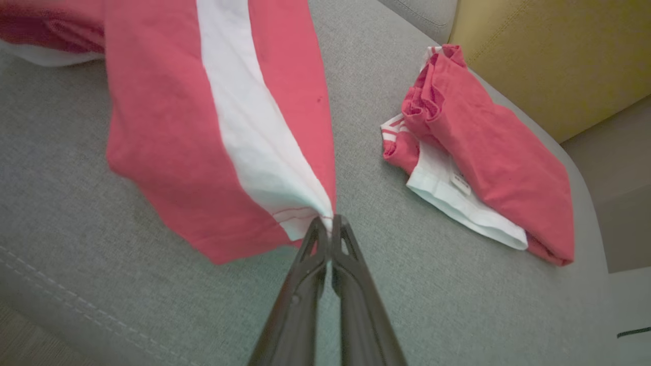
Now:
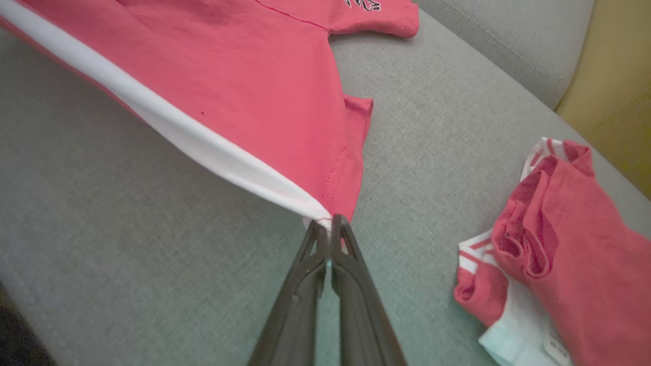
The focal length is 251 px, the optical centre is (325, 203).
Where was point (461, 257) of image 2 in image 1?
[383, 134]
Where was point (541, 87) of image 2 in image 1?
[429, 32]
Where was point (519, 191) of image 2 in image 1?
[417, 83]
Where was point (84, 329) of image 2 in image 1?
[56, 236]
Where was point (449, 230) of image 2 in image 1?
[372, 117]
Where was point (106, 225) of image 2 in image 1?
[57, 140]
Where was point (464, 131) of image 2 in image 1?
[370, 49]
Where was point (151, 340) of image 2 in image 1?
[132, 230]
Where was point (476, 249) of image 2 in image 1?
[393, 126]
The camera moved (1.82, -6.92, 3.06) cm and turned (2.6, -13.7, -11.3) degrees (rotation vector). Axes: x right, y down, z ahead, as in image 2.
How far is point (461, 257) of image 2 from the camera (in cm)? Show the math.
Same point in image 1: (383, 134)
Lens distortion: small
Corrected for the turn = (383, 134) rotated by (-2.6, 13.7, 11.3) degrees = (463, 160)
Parallax in y = 160 - 257 = -97 px
Pixels from centre = 160 - 203 = -43 px
Depth = (focal length * move down - pixels from centre * move ahead) / parallax = (251 * (-6.92) - (-43) * 3.06) / (-97) = (-1736.92 - (-131.58)) / (-97) = -1605.34 / (-97) = 16.5 cm
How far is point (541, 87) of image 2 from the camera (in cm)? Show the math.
Same point in image 1: (429, 32)
Lens distortion: too large to triangulate
Estimated depth ≈ 42.0 cm
